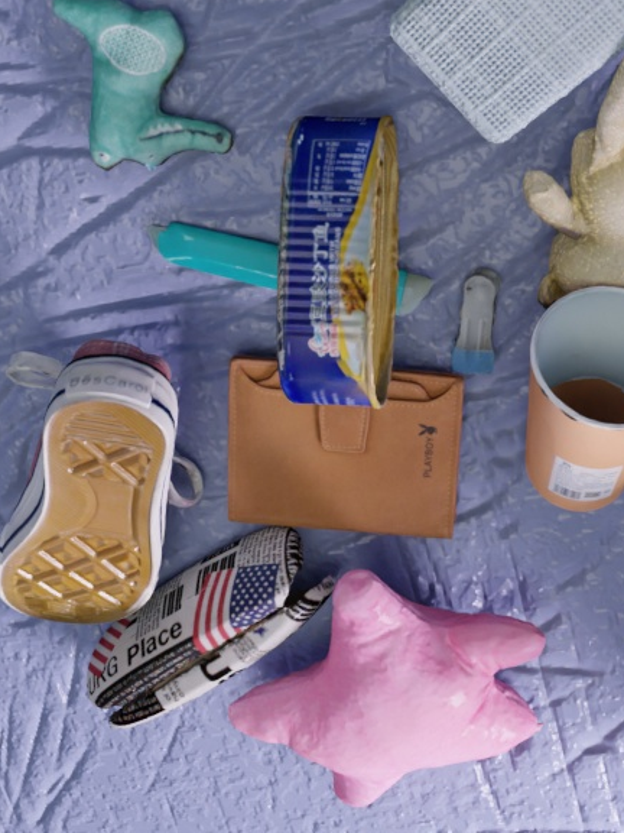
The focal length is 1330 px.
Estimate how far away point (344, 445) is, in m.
0.729
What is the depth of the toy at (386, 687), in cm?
77.8
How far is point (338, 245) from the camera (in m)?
0.647
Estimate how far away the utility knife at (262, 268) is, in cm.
71.7
